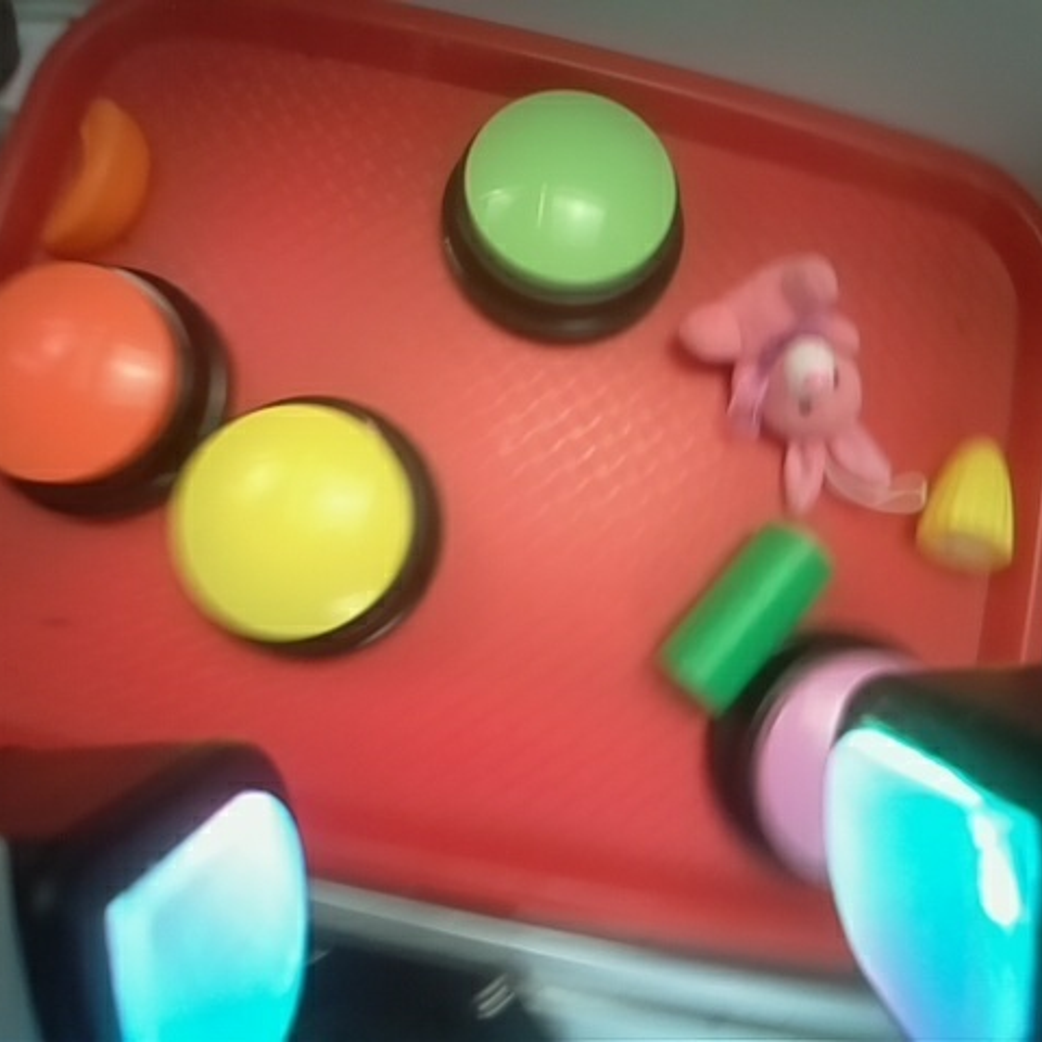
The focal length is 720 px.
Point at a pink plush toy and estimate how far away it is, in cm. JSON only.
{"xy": [786, 337], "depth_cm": 24.5}
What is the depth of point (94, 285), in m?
0.22
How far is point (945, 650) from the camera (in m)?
0.27
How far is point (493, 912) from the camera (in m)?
0.24
